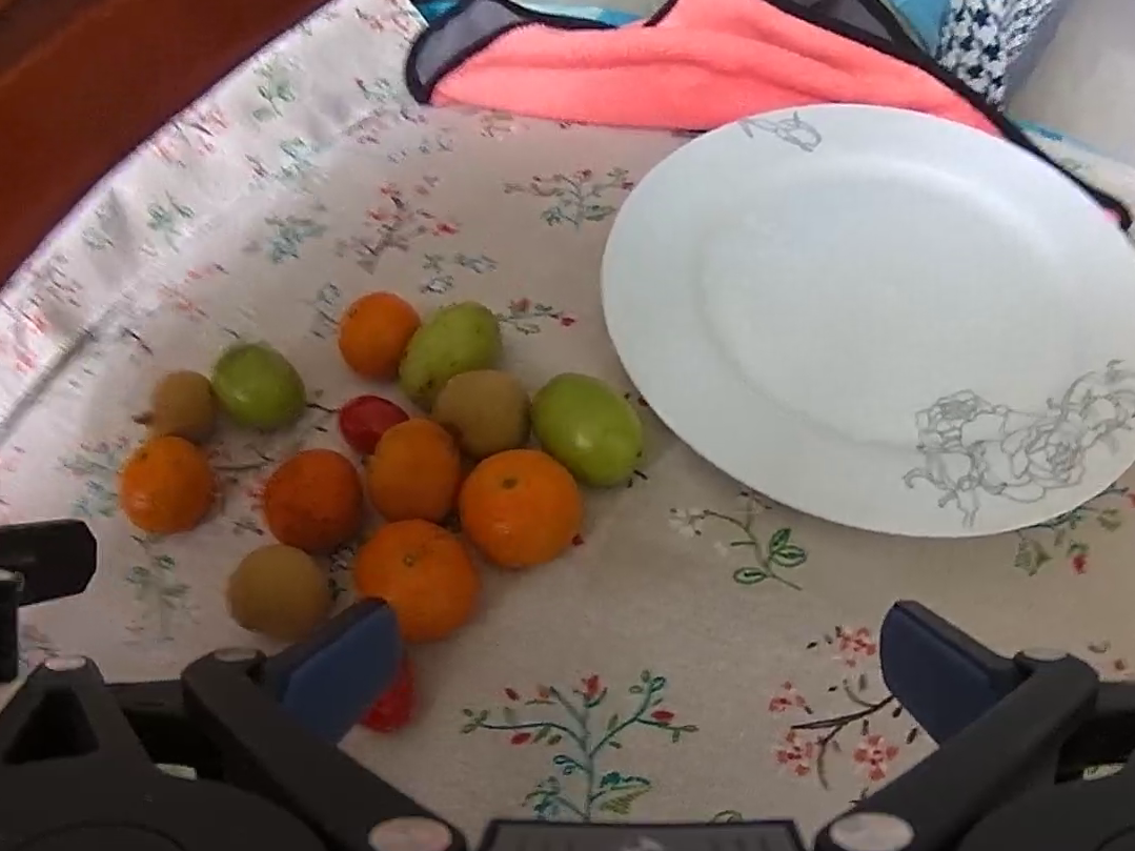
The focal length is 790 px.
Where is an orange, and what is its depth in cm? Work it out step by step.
Position in the image: (413, 563)
Edge pixels: (376, 533), (465, 622)
Apparent size = √((465 − 376)² + (622 − 533)²) = 126 px
Real size ≈ 3.3 cm
Distance = focal length × real size / apparent size = 790 × 3.3 / 126 = 20.7 cm
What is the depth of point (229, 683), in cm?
7.8
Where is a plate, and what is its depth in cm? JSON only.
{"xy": [892, 321], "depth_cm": 25.7}
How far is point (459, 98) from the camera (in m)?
0.358
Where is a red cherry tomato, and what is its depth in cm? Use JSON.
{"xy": [366, 416], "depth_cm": 23.4}
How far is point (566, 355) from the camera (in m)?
0.262
